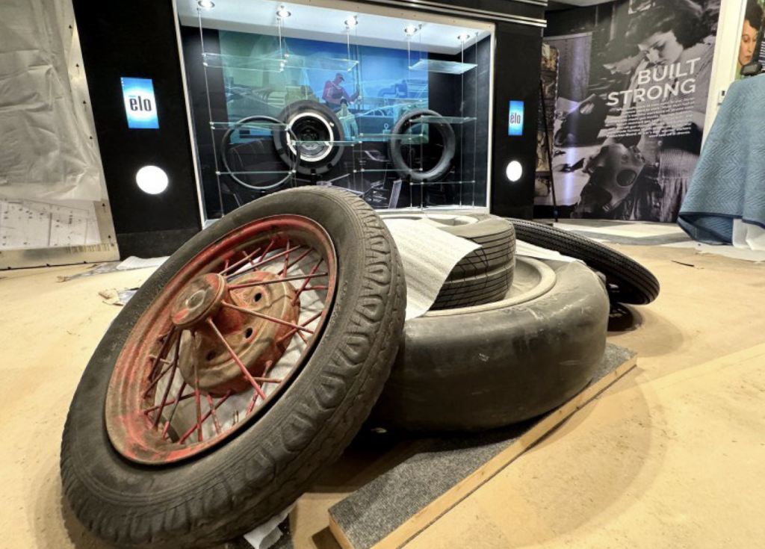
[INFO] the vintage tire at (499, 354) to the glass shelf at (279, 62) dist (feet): 12.8
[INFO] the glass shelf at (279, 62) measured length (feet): 4.6
